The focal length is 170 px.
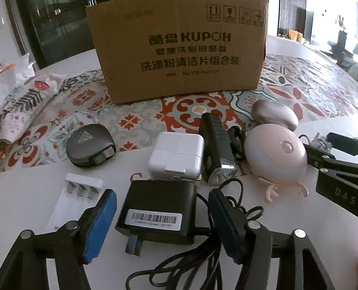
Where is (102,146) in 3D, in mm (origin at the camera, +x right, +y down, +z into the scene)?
(-73, 2, 153)

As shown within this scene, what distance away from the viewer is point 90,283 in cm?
8.8

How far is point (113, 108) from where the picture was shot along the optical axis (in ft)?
0.764

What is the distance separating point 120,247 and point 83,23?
169.5 cm

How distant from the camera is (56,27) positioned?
38.61 inches

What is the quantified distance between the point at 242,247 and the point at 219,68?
21.9cm

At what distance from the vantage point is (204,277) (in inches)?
3.81

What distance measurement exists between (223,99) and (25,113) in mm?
334

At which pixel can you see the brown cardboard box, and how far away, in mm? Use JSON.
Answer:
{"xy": [178, 48], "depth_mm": 187}

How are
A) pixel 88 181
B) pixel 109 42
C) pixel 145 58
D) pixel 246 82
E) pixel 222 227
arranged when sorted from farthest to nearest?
pixel 246 82
pixel 145 58
pixel 109 42
pixel 88 181
pixel 222 227

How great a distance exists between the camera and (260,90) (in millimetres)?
252

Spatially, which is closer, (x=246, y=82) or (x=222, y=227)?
(x=222, y=227)

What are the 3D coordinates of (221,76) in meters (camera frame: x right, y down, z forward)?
(0.064, -0.098, 0.229)

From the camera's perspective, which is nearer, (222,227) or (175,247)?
(222,227)

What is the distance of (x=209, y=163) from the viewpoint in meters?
0.139

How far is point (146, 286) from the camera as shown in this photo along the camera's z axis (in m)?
0.092

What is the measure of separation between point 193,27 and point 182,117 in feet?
0.376

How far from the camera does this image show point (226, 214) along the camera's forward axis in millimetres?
83

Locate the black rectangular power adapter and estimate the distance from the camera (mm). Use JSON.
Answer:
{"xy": [157, 212], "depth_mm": 103}
